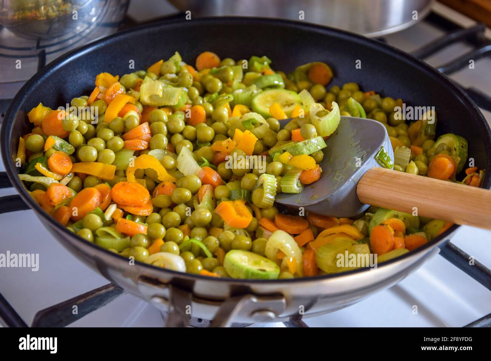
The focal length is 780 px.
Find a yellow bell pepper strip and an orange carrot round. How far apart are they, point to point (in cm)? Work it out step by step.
Yellow bell pepper strip: pixel (148, 164), depth ~ 48.5 cm
Orange carrot round: pixel (130, 194), depth ~ 46.7 cm
Offset across the image ~ 2.0 cm
Depth offset = 48.5 - 46.7 = 1.8 cm
Total distance = sqrt(offset across the image**2 + depth offset**2) = sqrt(2.0**2 + 1.8**2) = 2.7 cm
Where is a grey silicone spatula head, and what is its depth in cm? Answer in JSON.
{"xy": [342, 168], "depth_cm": 46.6}
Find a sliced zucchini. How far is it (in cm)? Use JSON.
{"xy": [250, 266], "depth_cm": 42.1}
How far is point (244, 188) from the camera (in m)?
0.476
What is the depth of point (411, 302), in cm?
46.4
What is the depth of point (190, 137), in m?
0.522
